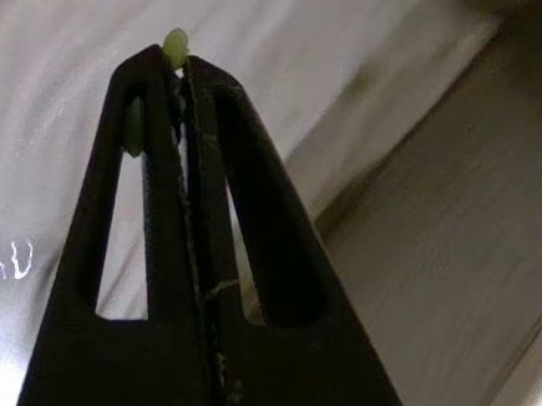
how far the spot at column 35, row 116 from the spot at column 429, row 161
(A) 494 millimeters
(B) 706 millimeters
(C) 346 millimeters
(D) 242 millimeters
D
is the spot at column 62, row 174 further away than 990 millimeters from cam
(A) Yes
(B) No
B
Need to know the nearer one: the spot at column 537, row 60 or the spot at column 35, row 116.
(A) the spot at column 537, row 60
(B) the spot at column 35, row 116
B
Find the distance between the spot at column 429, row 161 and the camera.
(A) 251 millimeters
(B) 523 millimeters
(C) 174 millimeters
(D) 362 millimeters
B
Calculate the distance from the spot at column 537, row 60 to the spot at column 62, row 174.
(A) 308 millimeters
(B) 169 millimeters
A
